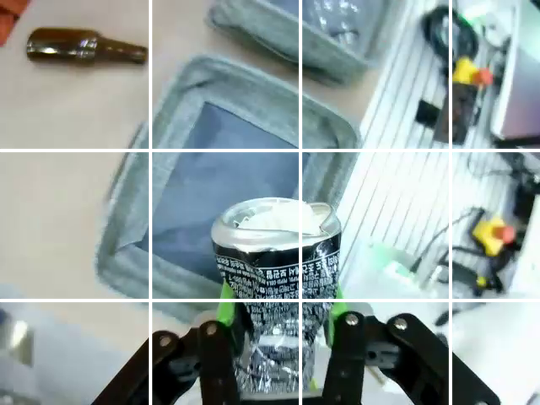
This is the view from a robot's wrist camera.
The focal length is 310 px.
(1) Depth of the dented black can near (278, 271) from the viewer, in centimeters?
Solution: About 11.0 centimeters
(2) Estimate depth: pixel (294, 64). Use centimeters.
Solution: About 39.3 centimeters
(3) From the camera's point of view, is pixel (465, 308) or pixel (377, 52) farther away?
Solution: Pixel (465, 308)
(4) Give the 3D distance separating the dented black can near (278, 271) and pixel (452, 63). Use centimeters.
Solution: About 72.2 centimeters
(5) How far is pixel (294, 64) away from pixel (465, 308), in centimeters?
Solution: About 68.6 centimeters
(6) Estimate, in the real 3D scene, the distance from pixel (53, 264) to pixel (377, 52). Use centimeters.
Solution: About 52.7 centimeters
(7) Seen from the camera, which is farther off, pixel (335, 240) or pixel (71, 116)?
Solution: Pixel (71, 116)
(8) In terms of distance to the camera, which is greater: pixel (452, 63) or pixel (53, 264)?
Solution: Pixel (452, 63)
